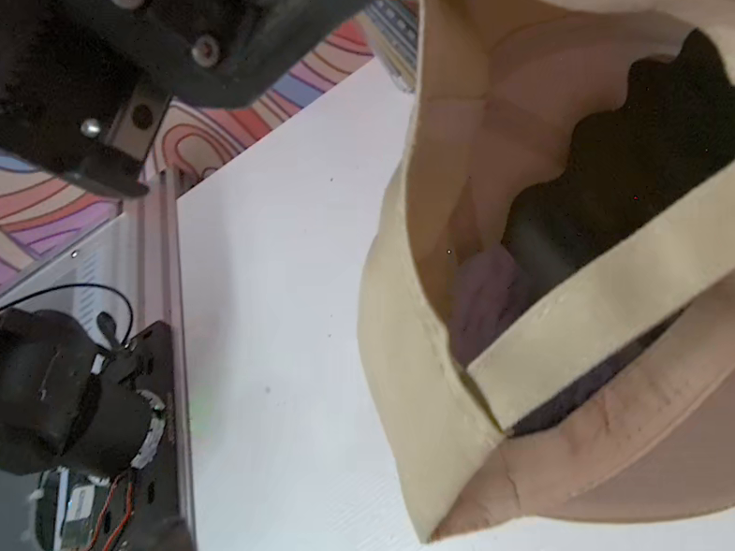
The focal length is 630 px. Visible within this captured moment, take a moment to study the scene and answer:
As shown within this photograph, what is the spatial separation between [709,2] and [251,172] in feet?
2.03

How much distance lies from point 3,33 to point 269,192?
1.699 ft

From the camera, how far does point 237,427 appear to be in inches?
21.00

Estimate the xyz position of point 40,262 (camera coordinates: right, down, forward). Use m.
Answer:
(-0.358, -0.021, 0.822)

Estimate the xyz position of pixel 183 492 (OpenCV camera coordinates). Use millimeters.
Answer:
(-128, 146, 530)

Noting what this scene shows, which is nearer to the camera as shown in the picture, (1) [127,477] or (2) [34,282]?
(1) [127,477]

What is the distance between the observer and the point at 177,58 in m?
0.16

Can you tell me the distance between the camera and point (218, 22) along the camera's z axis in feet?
0.51

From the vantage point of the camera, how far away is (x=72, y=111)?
16.5 centimetres

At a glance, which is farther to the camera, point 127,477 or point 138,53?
point 127,477

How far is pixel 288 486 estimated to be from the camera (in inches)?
18.93

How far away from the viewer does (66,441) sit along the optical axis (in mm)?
511

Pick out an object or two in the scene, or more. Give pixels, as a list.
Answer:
- strap [710, 227]

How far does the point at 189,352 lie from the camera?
0.61m

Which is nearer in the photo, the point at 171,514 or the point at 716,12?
the point at 716,12

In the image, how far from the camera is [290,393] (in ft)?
1.70

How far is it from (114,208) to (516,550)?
0.60 meters
